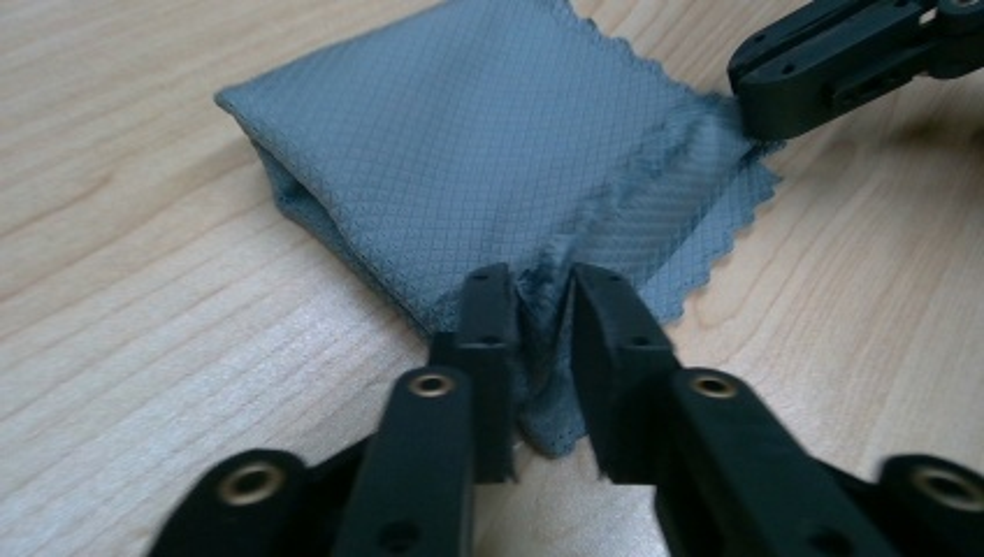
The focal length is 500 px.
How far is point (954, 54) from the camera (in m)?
0.116
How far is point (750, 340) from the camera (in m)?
0.125
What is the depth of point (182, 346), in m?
0.104
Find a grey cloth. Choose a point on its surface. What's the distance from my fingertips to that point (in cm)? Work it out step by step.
Where the fingertips would meet: at (538, 307), depth: about 11.2 cm
Grey cloth: at (476, 140), depth: about 12.7 cm
Forward = object depth - fingertip depth = 12.7 - 11.2 = 1.5 cm
Right of the fingertips: about -1.4 cm
Down from the fingertips: about -4.1 cm
Straight-line distance = sqrt(forward^2 + right^2 + down^2) = sqrt(1.5^2 + (-1.4)^2 + (-4.1)^2) = 4.6 cm
